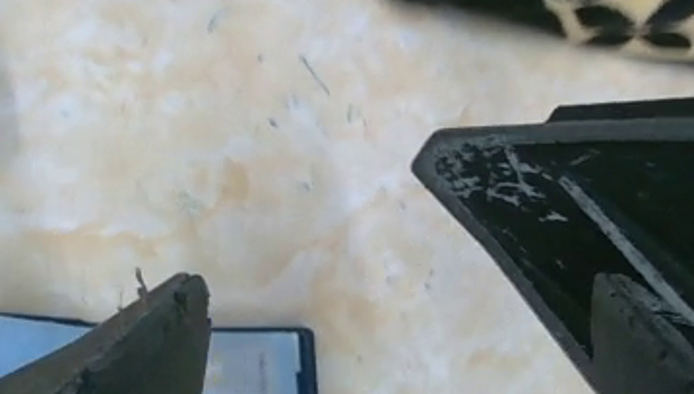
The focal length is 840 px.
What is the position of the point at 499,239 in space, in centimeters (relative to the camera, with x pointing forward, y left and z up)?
(17.9, -3.3, -0.9)

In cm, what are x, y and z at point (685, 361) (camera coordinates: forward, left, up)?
(10.7, -4.5, -2.2)

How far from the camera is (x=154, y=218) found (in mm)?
362

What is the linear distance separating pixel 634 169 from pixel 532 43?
366 millimetres

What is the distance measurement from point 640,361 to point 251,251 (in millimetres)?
265

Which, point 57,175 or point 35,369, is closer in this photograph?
point 35,369

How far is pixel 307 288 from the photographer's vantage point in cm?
38.4

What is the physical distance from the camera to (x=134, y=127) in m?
0.37

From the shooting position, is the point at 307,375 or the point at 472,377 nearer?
the point at 307,375

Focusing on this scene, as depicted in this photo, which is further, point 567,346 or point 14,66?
point 14,66

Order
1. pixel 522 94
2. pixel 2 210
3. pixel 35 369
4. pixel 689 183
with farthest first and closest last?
pixel 522 94 > pixel 2 210 > pixel 689 183 > pixel 35 369

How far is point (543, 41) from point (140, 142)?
10.55 inches

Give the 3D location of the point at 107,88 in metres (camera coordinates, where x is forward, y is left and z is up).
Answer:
(0.374, 0.104, 0.048)

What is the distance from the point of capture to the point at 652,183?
160 millimetres

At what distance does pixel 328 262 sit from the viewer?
39.3cm

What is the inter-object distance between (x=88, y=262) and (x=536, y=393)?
226mm

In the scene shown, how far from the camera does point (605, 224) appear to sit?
165mm

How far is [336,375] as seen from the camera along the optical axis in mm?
374

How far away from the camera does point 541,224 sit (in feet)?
0.57

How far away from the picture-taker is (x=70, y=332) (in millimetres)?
308

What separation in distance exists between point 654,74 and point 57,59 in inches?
15.13

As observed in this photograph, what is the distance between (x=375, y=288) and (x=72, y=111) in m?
0.16

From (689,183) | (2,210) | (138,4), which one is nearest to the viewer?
(689,183)
